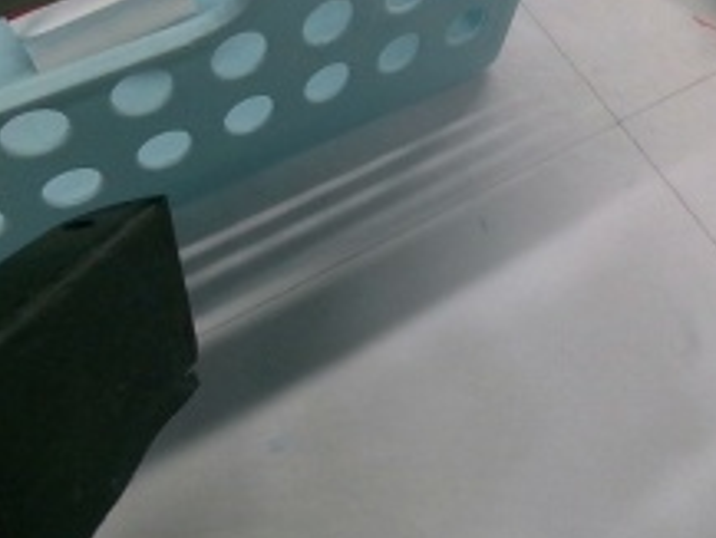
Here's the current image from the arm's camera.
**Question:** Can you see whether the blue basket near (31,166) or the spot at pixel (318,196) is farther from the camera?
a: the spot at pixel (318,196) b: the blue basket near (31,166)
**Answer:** a

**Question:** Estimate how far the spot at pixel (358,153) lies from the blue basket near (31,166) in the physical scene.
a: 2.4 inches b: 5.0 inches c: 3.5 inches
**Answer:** a

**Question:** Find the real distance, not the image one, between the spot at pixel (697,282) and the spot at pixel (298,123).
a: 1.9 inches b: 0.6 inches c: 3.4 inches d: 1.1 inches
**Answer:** c

